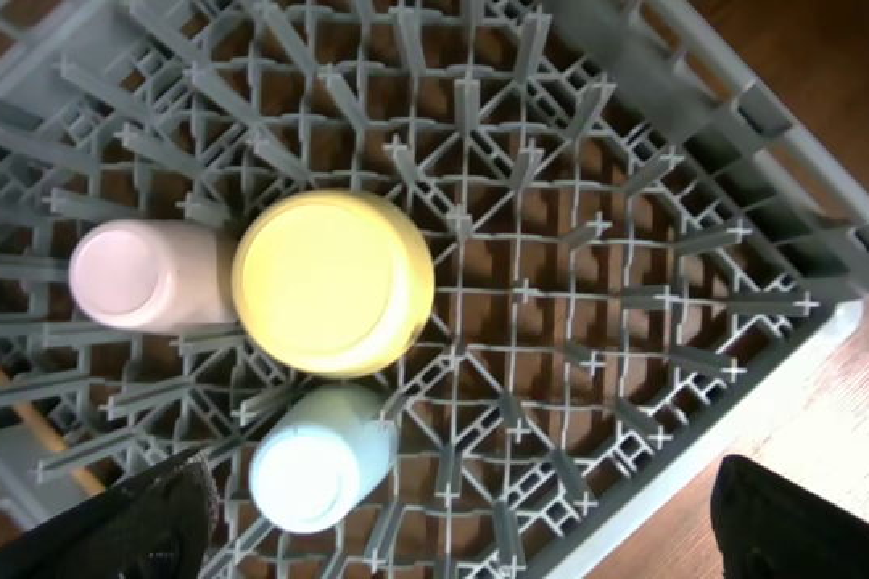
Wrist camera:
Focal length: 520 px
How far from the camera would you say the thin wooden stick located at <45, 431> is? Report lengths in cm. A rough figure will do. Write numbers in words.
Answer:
thirty-six centimetres
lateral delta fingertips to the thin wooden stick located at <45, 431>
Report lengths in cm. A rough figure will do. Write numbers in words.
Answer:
twenty-nine centimetres to the left
